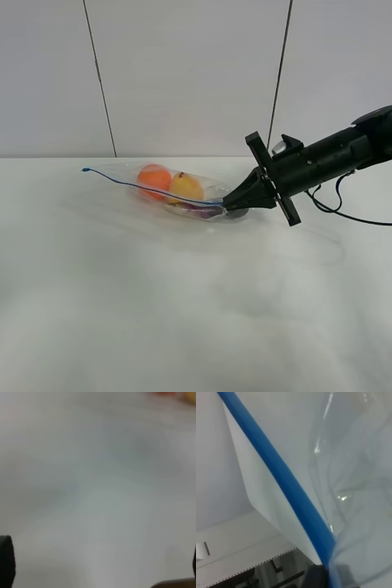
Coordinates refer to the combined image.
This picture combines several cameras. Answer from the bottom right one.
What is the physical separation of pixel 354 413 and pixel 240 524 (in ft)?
3.094

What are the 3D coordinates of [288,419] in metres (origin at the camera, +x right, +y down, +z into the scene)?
(-0.007, -0.091, 0.442)

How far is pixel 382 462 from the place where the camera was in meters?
0.294

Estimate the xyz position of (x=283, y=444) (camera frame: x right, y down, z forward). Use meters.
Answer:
(-0.015, -0.062, 0.473)

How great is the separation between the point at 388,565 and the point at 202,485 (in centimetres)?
66.2

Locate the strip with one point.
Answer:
(277,470)

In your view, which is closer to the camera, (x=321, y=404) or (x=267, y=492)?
(x=321, y=404)

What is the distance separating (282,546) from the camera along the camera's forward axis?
1.351 m

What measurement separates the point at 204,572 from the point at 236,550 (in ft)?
0.457

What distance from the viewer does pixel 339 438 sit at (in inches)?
13.69

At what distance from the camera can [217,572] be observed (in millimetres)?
1276

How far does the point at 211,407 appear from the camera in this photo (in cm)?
80.0

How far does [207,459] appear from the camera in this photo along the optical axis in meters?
0.860

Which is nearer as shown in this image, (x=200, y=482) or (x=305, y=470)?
(x=305, y=470)

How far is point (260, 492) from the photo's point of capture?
743mm

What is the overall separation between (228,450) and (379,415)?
0.638 metres

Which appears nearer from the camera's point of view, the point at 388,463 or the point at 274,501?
the point at 388,463

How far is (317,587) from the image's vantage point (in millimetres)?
96
